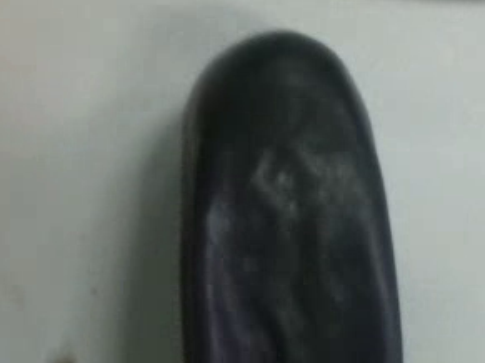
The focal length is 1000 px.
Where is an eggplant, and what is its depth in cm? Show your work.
Pixel: (292, 328)
Endpoints: (186, 347), (399, 334)
Span in pixels = sqrt((399 - 186)^2 + (347 - 334)^2) = 213 px
Real span: about 3.3 cm
Distance = focal length * real span / span in pixels = 1000 * 3.3 / 213 = 15.5 cm
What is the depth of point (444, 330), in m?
0.229
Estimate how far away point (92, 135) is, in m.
0.231
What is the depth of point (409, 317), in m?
0.228
